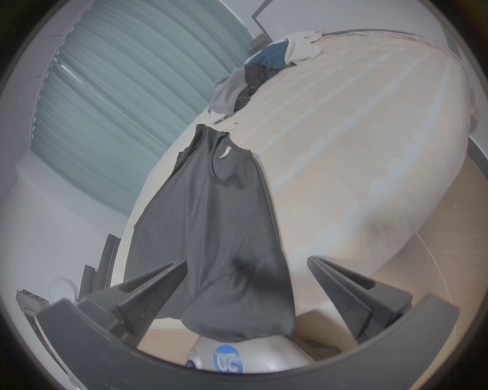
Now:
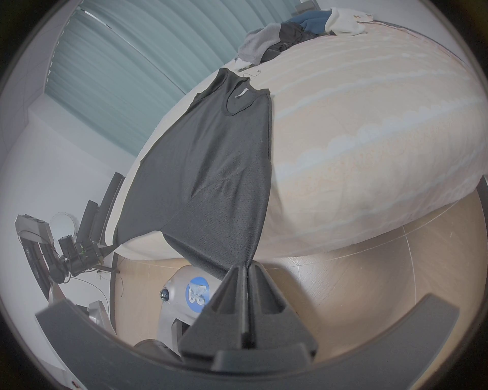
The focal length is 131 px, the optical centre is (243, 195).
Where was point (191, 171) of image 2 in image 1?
[195, 256]
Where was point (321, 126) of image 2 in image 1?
[329, 195]
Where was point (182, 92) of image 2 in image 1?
[162, 146]
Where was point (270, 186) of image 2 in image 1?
[293, 277]
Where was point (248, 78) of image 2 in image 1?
[228, 133]
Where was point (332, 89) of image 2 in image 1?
[323, 139]
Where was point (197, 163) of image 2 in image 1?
[199, 247]
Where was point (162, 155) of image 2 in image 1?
[156, 227]
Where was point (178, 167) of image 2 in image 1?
[178, 247]
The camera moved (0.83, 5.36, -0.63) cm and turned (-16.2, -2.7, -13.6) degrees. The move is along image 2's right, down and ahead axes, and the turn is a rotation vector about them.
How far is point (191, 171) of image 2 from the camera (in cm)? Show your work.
In image 1: (195, 256)
Lens distortion: too large to triangulate
Depth ≈ 18.9 cm
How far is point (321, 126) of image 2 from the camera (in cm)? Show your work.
In image 1: (329, 195)
Lens distortion: too large to triangulate
Depth ≈ 10.2 cm
